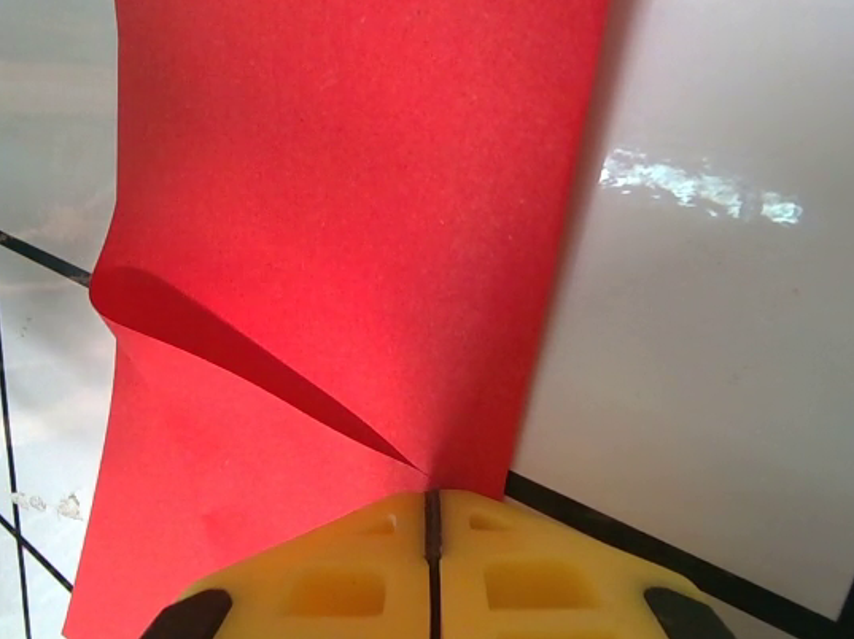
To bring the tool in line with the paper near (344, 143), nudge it left.
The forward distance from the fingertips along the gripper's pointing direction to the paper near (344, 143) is 22 millimetres.
